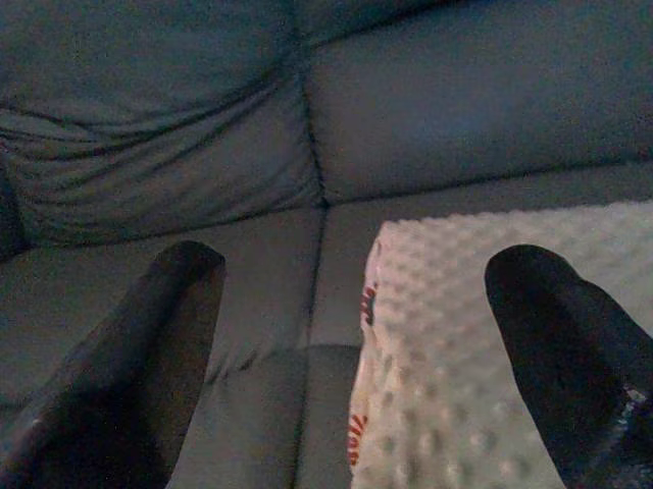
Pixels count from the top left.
### What's the camera-distance offset of pixel <400, 82> beyond pixel <177, 428>?
Options: 0.745 m | 0.460 m | 1.209 m
0.460 m

### What's the camera-distance offset of pixel <284, 181> beyond pixel <493, 273>?
Options: 2.272 m | 0.481 m | 1.046 m | 4.935 m
0.481 m

### Tell me the distance from the viewpoint to pixel <267, 227>.
Options: 0.289 m | 0.504 m
0.504 m

### Can you measure pixel <309, 259> to pixel <267, 227>?
Options: 0.011 m | 0.022 m | 0.043 m | 0.086 m
0.086 m

### camera to pixel <309, 259> distance pls
Options: 0.448 m | 0.104 m | 0.050 m | 0.216 m
0.448 m

### Is pixel <407, 91> less than 1 m out from the lens?
Options: No | Yes
Yes

